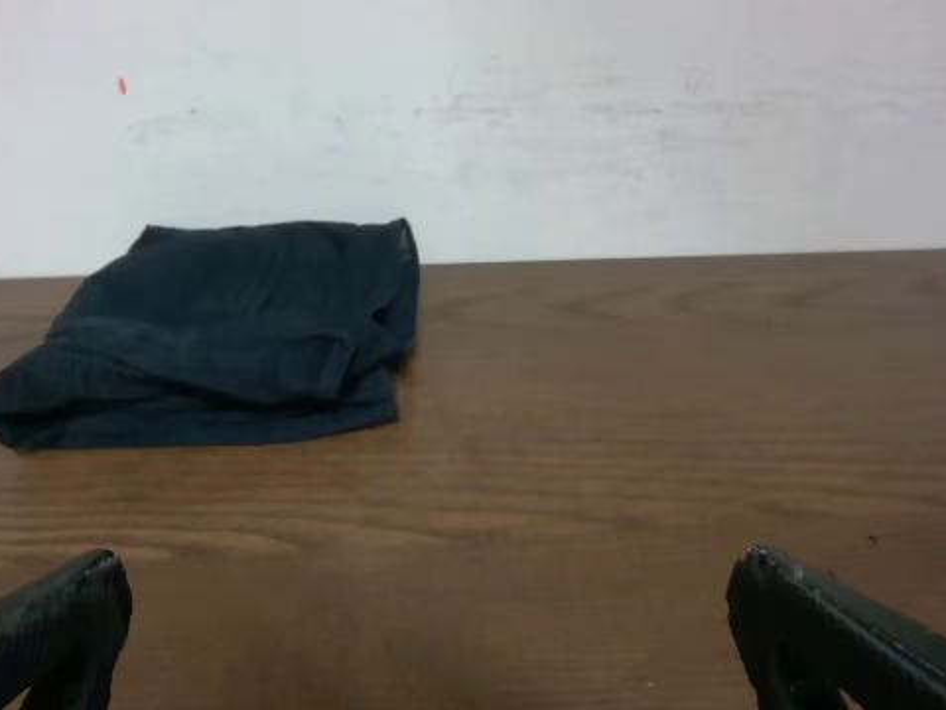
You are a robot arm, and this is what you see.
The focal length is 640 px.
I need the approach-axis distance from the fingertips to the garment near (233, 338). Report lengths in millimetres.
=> 300 millimetres
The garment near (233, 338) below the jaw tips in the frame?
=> no
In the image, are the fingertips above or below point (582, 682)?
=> above
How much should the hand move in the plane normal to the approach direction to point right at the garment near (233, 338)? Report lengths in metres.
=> left by 0.127 metres, then down by 0.097 metres
